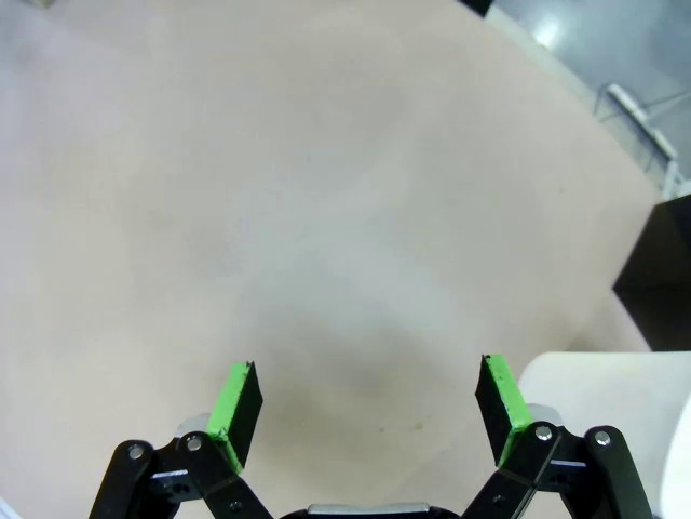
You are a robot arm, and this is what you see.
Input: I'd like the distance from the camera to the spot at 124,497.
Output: 7.1 centimetres
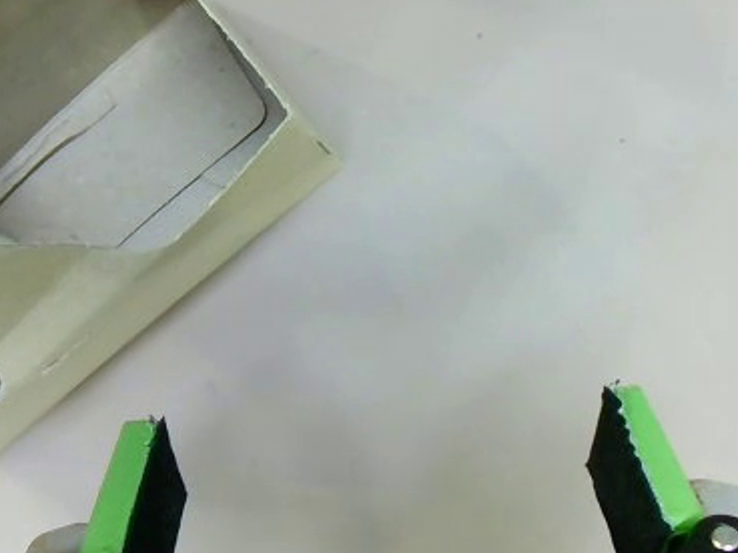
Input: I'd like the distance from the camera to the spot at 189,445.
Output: 24.7 centimetres
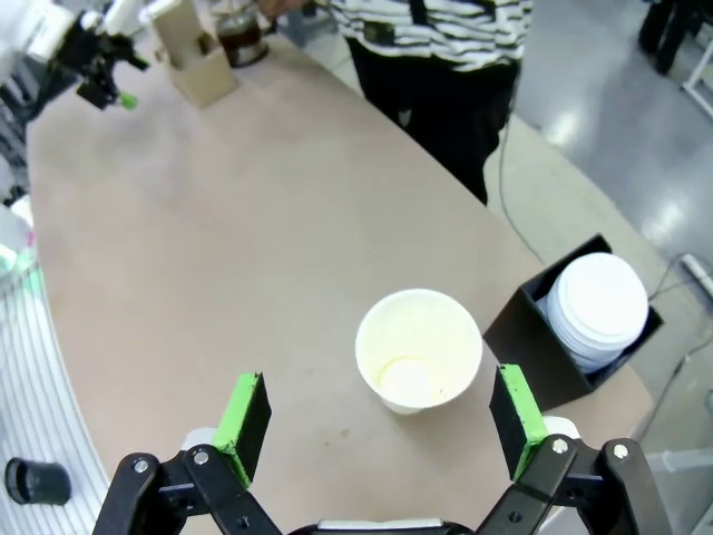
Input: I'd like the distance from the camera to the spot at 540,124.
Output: 180.7 centimetres
